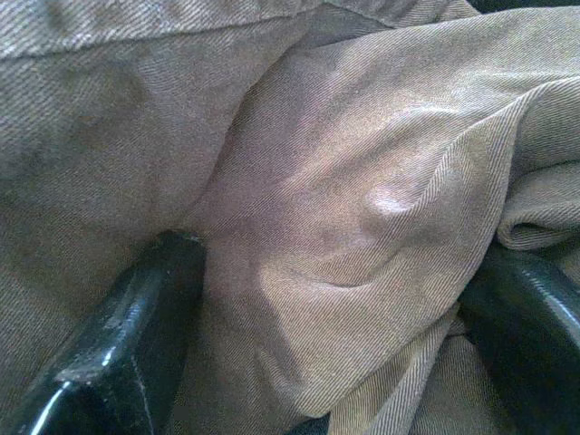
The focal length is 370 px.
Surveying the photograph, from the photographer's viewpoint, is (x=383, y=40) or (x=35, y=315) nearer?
(x=35, y=315)

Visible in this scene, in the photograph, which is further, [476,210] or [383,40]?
[383,40]

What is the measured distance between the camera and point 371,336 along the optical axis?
0.256 feet

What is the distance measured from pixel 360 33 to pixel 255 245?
6.8cm

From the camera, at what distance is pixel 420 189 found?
79 mm

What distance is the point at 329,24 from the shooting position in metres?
0.100

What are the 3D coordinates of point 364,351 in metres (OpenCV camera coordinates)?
(0.015, 0.028, 0.078)

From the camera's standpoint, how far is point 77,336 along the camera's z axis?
0.198 ft

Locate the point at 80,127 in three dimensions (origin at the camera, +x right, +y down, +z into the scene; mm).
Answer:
(-35, -15, 61)

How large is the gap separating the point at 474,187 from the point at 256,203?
5.1 centimetres

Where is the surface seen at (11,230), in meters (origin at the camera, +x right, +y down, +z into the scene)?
(-0.050, 0.003, 0.065)

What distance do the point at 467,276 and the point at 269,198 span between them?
1.94 inches

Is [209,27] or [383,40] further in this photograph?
[383,40]

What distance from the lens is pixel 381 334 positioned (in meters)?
0.078

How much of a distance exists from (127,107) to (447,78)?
0.078 meters

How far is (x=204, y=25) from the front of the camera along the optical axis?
65 mm

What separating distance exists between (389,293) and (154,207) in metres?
0.056

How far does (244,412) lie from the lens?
0.086 meters

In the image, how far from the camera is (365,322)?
79mm

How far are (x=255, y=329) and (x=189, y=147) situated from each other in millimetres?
45

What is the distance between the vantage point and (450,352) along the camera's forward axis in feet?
0.279
